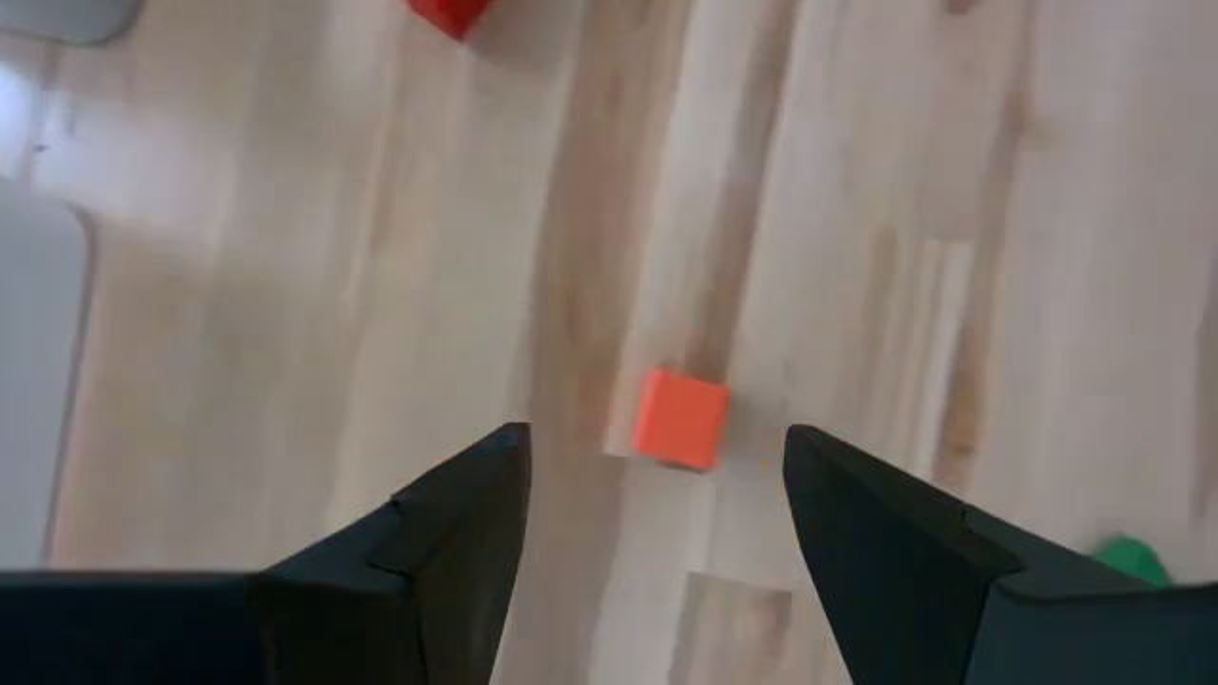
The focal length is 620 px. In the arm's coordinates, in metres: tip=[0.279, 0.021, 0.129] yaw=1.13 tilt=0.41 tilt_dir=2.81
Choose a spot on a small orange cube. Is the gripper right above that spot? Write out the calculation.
Small orange cube: pixel (682, 408)
Spot straight below the gripper: (658, 418)
Offset right in the picture ~ 0.009 m
Offset up in the picture ~ 0.003 m
Picture right, in the arm's axes = (cos(yaw), sin(yaw)) = (cos(1.13), sin(1.13)) = (0.427, 0.904)
Picture up, in the arm's axes = (-sin(yaw), cos(yaw)) = (-0.904, 0.427)
Move = offset right * picture right + offset up * picture up = 0.009 * (0.427, 0.904) + 0.003 * (-0.904, 0.427) = (0.001, 0.009) m
New position = tip + move = (0.279, 0.021) + (0.001, 0.009) = (0.280, 0.030) m
Length of the move = sqrt(0.001**2 + 0.009**2) = 0.009 m
Lined up (within 0.02 m)? 0.009 < 0.02, so yes
